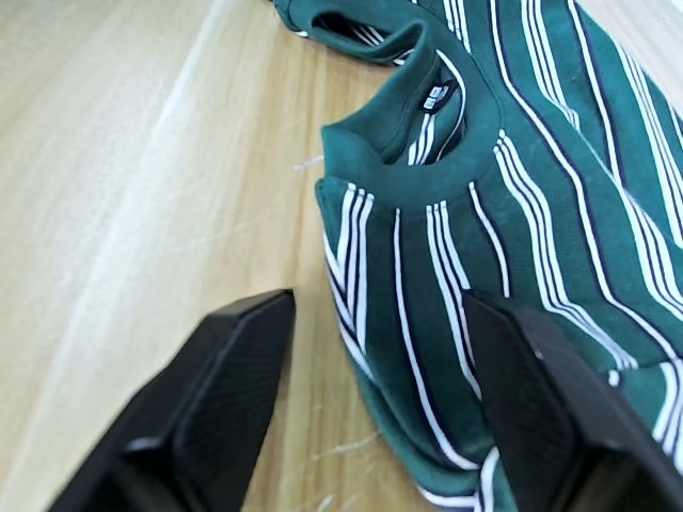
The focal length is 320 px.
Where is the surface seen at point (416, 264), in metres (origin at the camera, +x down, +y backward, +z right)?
(-0.003, -0.115, 0.025)

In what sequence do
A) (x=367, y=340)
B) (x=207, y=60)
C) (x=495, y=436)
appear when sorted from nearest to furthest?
(x=495, y=436) → (x=367, y=340) → (x=207, y=60)

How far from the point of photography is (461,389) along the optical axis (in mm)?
93

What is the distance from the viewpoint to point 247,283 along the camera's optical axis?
0.347 ft

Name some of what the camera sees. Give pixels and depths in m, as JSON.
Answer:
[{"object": "collar", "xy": [407, 181], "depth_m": 0.136}, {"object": "neck label", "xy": [432, 98], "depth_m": 0.162}]

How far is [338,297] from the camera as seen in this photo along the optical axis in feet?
0.364

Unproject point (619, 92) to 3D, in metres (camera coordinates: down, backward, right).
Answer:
(-0.100, -0.177, 0.152)

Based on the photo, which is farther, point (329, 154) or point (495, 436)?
point (329, 154)

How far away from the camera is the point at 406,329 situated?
0.104m

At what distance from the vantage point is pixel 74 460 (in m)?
0.079

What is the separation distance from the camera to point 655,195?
14.8 cm

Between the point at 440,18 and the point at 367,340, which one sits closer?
the point at 367,340

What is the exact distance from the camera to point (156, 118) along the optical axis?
0.416ft

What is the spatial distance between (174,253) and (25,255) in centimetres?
4.1

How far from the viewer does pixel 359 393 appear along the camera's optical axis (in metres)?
0.098

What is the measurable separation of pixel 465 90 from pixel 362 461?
17.5 centimetres

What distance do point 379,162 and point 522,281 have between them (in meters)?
0.074

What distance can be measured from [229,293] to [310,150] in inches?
2.61
